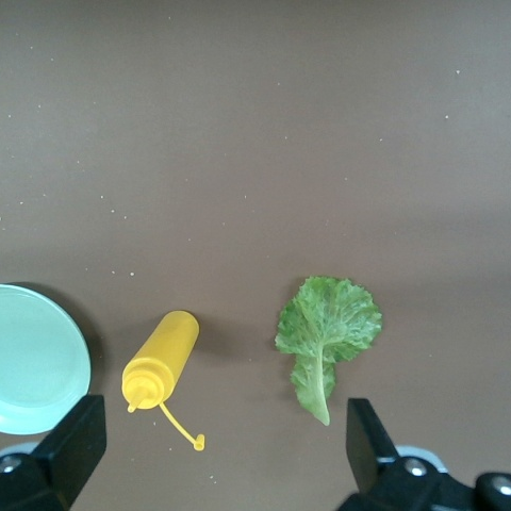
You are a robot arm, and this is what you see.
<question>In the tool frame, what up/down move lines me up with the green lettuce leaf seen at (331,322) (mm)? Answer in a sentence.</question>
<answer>It's 50 millimetres down.</answer>
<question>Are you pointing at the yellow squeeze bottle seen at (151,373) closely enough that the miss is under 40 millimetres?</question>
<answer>no</answer>
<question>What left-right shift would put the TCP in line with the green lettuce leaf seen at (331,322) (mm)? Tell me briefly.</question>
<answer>Should be 99 millimetres right.</answer>
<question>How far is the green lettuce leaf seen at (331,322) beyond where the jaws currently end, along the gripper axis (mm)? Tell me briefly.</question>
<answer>Looks like 304 millimetres.</answer>
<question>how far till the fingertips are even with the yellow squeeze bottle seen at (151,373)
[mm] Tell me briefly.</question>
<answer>About 183 millimetres along the axis.</answer>
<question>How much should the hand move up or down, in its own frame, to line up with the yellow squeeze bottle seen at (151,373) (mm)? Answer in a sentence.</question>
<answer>The gripper should go 61 millimetres down.</answer>
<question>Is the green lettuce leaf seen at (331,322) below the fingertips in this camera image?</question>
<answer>No.</answer>
